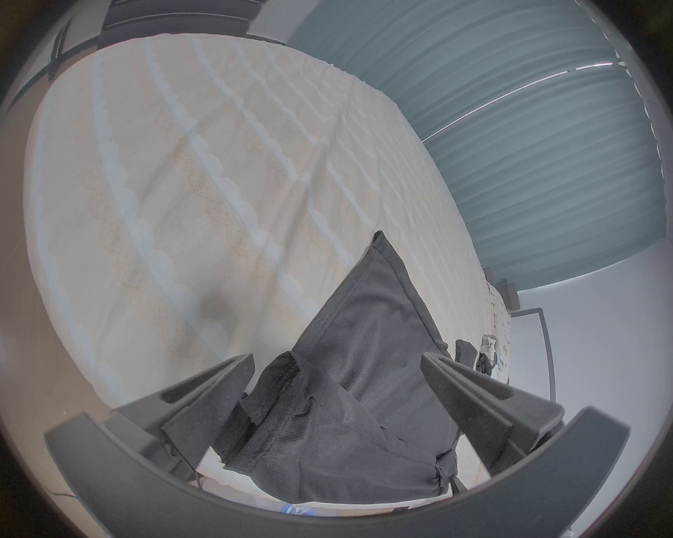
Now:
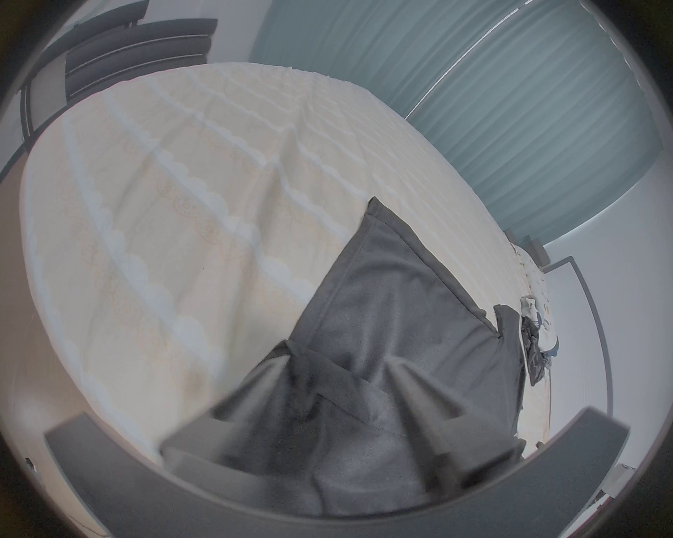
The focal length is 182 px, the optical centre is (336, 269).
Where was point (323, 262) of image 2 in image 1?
[328, 286]
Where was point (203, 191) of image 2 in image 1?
[235, 197]
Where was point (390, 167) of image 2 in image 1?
[399, 197]
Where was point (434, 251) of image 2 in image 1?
[417, 285]
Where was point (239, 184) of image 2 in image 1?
[269, 196]
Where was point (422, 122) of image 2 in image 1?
[438, 149]
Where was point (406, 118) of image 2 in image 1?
[424, 141]
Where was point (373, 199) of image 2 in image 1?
[380, 233]
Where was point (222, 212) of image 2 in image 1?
[252, 224]
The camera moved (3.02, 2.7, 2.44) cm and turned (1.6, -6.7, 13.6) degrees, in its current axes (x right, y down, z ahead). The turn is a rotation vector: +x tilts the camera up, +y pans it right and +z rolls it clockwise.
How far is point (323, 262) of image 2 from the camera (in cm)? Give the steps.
In image 1: (328, 286)
Lens distortion: small
With the camera's turn undone = (328, 286) rotated by (-1.6, 6.7, -13.6) degrees = (354, 290)
Shift in x = 354 - 323 = 31 px
Pixels from centre = 354 - 336 = 18 px
Depth = (focal length * move right - pixels from centre * move ahead) / shift = (182 * 3.02 - 18 * 2.44) / 31 = (549.64 - 43.92) / 31 = 505.72 / 31 = 16.3 cm
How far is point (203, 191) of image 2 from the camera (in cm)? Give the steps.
In image 1: (235, 197)
Lens distortion: too large to triangulate
Depth by eye ~ 12.3 cm
